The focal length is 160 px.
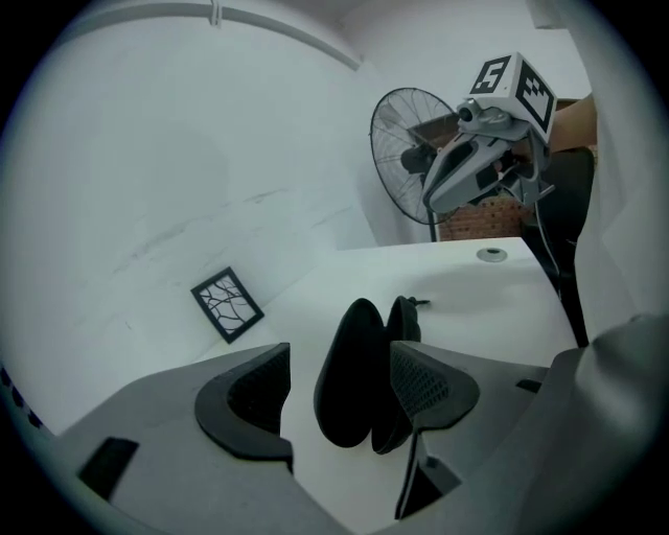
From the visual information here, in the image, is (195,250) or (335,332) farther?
(195,250)

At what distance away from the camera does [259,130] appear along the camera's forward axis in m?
0.392

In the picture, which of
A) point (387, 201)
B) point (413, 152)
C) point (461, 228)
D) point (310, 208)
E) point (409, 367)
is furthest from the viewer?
point (461, 228)

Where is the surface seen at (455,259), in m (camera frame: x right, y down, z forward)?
(0.260, -0.014, 0.303)

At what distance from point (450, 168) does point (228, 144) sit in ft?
1.752

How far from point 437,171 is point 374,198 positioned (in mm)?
810

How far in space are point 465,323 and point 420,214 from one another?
83.5cm

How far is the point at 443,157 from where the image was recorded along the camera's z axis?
14.6 centimetres

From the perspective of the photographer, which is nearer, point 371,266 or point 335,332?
point 335,332

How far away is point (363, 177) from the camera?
0.815 meters

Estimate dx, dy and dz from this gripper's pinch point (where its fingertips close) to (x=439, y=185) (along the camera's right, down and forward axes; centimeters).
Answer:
(9.8, -13.7, 2.7)

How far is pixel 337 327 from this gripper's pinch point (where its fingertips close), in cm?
16.1

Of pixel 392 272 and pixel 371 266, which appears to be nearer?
pixel 392 272

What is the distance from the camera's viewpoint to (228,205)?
353 mm

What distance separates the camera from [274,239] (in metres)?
0.453

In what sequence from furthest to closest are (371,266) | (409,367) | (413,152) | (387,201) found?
1. (387,201)
2. (413,152)
3. (371,266)
4. (409,367)

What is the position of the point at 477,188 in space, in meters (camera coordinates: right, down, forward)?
(0.134, -0.075, 0.114)

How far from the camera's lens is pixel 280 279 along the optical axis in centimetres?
46.3

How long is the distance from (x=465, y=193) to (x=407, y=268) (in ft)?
0.795

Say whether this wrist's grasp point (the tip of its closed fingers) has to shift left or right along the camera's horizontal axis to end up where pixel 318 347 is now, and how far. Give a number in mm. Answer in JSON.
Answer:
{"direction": "left", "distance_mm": 39}

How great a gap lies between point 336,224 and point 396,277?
15.65 inches

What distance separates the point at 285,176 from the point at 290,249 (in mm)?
251

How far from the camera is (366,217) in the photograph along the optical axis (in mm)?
816

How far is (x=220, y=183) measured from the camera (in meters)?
0.331

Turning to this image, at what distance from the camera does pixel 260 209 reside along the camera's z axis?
1.377ft

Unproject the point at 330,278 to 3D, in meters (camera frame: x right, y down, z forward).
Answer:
(-0.019, 0.035, 0.441)

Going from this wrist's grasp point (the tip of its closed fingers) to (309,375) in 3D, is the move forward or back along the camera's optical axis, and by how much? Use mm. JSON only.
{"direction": "forward", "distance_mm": 79}
